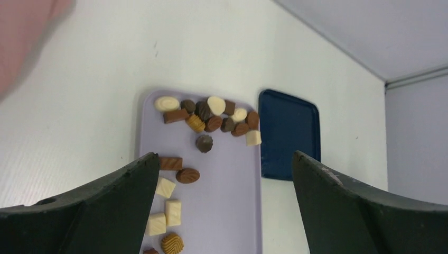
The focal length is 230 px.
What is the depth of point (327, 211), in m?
0.095
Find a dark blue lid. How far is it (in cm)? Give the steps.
Position in the image: (290, 129)
Endpoints: (287, 95), (292, 180)
Apparent size = sqrt((292 - 287)^2 + (180 - 95)^2) = 85 px
Real size: about 18.7 cm
Distance = focal length * real size / apparent size = 230 * 18.7 / 85 = 50.6 cm
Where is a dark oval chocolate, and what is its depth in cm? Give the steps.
Position in the image: (187, 175)
Endpoints: (176, 176), (199, 176)
Apparent size = 199 - 176 = 23 px
Real size: about 3.6 cm
Distance = focal length * real size / apparent size = 230 * 3.6 / 23 = 36.0 cm
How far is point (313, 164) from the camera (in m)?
0.114
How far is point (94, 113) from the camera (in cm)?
30.7
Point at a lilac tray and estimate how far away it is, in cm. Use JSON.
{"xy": [220, 228], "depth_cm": 37.9}
